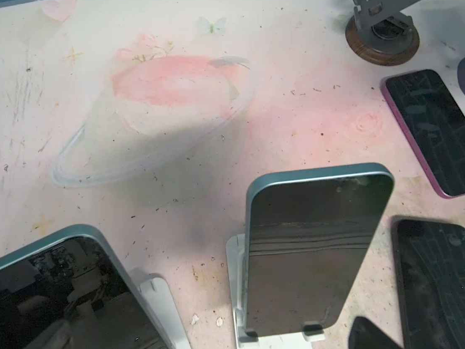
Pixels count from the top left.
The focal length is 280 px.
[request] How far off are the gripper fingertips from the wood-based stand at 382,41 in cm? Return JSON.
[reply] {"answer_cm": 41.7}
